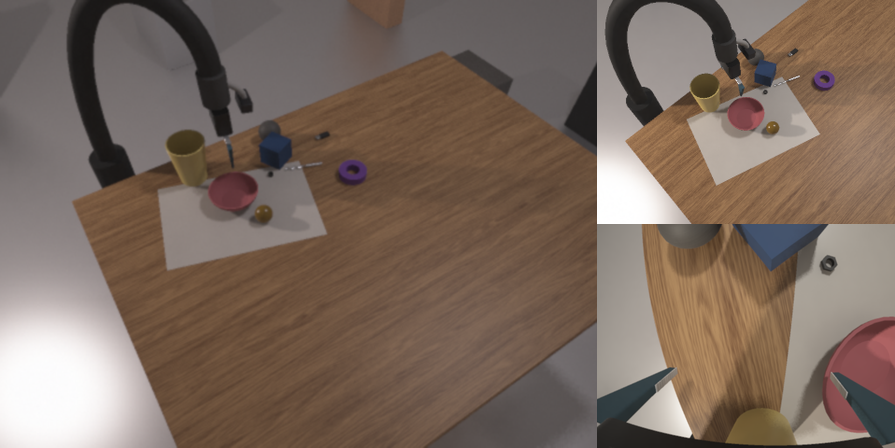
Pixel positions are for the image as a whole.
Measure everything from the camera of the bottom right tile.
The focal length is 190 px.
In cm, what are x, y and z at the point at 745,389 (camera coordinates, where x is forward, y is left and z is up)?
(18.7, 0.1, -5.3)

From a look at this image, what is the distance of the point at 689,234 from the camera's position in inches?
4.82

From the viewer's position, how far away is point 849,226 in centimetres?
14.4

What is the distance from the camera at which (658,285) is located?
17.8cm

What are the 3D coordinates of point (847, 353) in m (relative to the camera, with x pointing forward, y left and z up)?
(0.164, -0.094, -0.017)

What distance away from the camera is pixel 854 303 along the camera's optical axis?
159 millimetres

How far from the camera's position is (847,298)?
15.9 centimetres

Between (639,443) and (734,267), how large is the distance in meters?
0.155

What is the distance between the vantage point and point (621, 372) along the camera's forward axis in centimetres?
106.5

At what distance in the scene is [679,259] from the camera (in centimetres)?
17.0

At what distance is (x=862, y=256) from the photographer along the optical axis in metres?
0.149

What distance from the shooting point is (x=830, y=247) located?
15.1 centimetres

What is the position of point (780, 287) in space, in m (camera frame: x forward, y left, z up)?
(0.165, -0.030, 0.042)

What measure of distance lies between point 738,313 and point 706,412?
0.113m

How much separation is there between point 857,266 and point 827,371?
102 millimetres
